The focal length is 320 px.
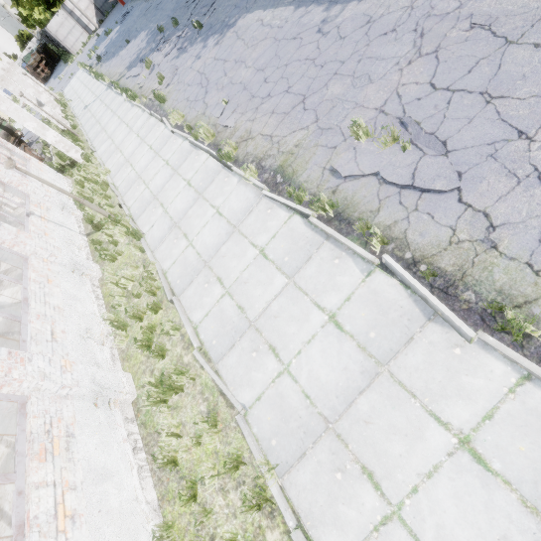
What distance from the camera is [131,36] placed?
2213 cm

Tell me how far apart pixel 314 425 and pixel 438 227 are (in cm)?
311

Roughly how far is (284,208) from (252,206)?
0.84m

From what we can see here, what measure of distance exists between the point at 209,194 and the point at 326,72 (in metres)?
3.90

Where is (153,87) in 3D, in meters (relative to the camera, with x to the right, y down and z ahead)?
(-5.34, -8.31, 13.79)

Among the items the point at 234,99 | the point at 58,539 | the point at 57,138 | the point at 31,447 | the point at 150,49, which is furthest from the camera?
the point at 150,49

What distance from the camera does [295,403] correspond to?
4.53 m

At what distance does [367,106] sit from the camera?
238 inches

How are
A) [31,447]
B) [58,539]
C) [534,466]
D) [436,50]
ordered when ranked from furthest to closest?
[436,50] → [31,447] → [58,539] → [534,466]

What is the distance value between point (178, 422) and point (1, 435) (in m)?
4.10

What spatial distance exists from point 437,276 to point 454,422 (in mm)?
1656

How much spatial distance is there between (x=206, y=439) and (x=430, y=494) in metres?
2.93

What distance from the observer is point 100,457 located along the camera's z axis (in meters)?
4.97

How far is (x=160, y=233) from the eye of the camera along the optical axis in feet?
27.4

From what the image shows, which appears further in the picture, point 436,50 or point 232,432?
point 436,50

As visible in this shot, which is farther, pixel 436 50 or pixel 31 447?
pixel 436 50

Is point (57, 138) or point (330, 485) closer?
point (330, 485)

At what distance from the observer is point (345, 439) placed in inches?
158

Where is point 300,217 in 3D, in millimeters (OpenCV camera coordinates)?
(535, -982, 5862)

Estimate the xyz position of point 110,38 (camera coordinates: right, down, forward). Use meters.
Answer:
(-14.63, -21.25, 27.33)

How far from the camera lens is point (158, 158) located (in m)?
10.5

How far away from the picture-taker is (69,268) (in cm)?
869

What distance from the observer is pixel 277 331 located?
5159 mm
